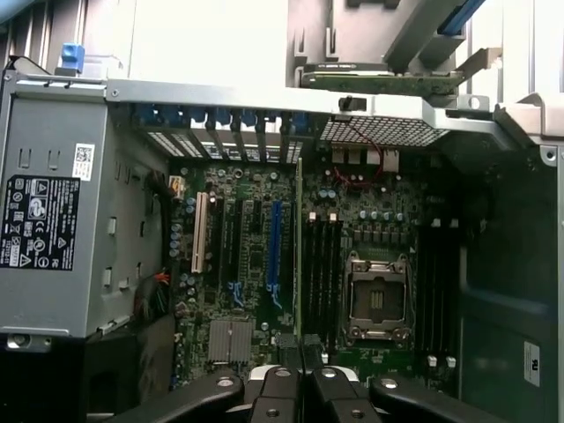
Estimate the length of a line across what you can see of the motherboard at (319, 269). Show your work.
Physical size ≈ 26.7 cm
Opposite edges: (171, 269), (417, 269)
Size in pixels = 417 - 171 = 246 px
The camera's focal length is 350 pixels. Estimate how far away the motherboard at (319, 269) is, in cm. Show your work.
Depth = focal length * physical size / size in pixels = 350 * 26.7 / 246 = 38.0 cm
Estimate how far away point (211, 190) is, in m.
0.39
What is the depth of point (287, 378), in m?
0.10
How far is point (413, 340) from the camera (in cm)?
37.8
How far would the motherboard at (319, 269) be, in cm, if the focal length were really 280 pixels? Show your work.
Depth = focal length * physical size / size in pixels = 280 * 26.7 / 246 = 30.4 cm
